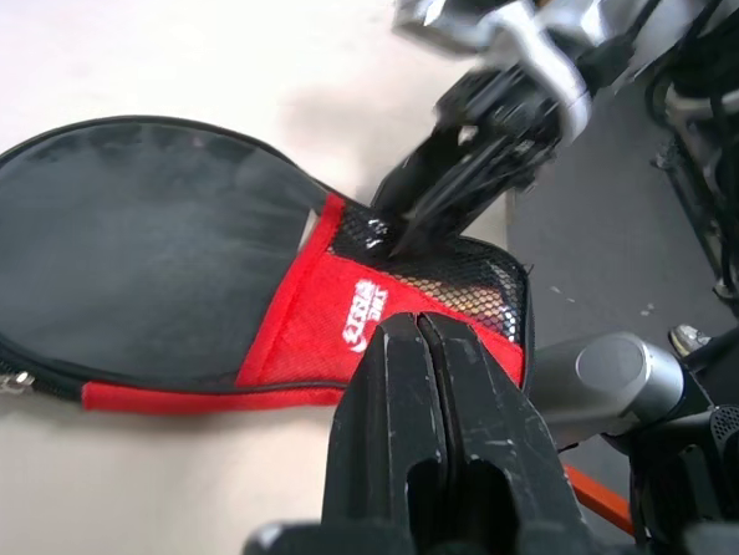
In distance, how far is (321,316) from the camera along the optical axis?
0.723 ft

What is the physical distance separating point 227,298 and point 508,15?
7.00 inches

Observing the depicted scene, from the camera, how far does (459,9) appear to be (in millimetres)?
207

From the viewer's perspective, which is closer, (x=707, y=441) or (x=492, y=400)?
(x=492, y=400)

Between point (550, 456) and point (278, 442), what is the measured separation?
0.546 feet

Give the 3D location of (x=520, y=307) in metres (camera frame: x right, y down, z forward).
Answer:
(0.076, 0.016, 0.245)

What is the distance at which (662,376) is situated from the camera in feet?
1.133

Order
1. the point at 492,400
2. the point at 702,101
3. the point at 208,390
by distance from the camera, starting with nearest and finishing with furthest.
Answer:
the point at 492,400 → the point at 208,390 → the point at 702,101

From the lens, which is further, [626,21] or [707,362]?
[707,362]

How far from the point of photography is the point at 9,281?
0.207m

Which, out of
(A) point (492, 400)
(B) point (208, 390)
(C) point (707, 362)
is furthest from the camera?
(C) point (707, 362)

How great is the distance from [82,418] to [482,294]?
0.185 m

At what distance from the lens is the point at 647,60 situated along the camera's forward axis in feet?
0.800

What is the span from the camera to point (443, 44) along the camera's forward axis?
0.728 ft

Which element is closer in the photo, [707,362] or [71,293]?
[71,293]

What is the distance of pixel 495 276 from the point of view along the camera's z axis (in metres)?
0.253

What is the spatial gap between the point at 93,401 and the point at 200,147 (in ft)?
0.539

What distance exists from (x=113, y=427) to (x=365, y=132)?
26.2cm

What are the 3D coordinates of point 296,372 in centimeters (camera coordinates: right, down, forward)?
(-3.0, 4.0, 20.3)

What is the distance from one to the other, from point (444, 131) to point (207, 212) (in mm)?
130

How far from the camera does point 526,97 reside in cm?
21.4

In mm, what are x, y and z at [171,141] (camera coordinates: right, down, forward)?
(-116, -80, 288)

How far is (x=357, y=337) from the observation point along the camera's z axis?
0.216 metres
